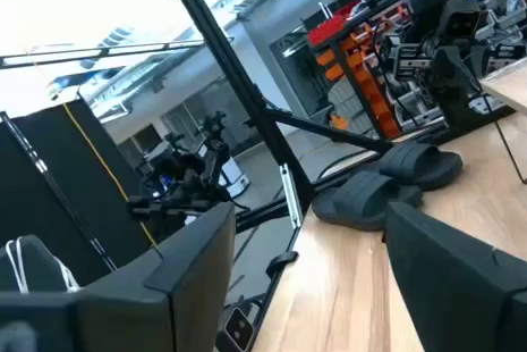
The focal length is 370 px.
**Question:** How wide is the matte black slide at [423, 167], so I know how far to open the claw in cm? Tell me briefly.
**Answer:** I'd estimate 7.3 cm.

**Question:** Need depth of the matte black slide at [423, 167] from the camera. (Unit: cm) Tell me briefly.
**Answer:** About 60.2 cm from the camera.

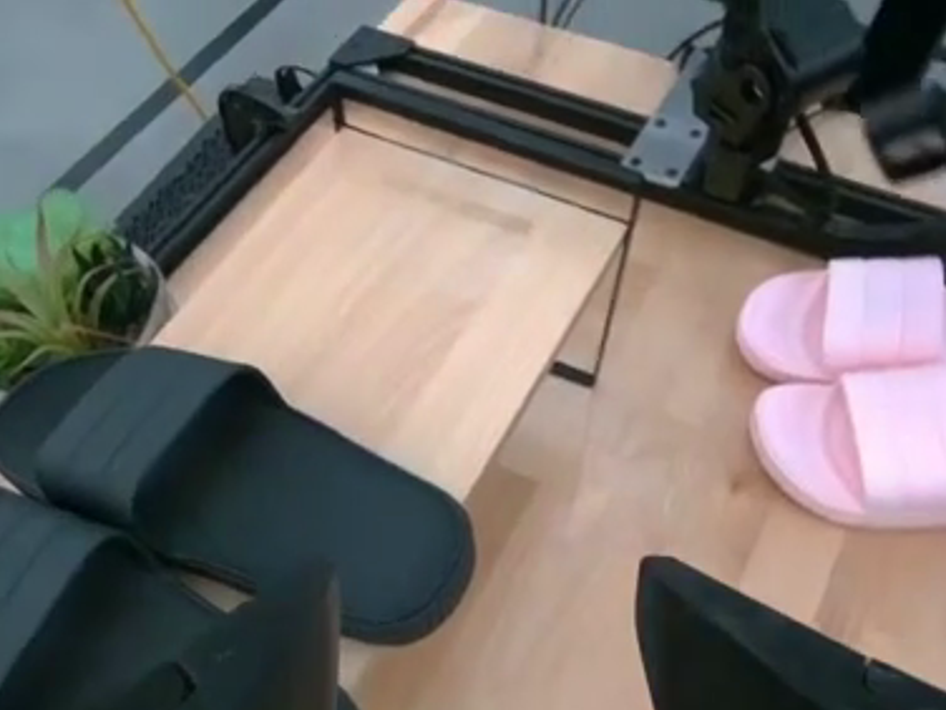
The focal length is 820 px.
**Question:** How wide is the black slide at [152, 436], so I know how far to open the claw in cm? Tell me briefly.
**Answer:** I'd estimate 8.9 cm.

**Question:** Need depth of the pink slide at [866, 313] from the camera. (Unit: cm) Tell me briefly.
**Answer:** About 54.2 cm from the camera.

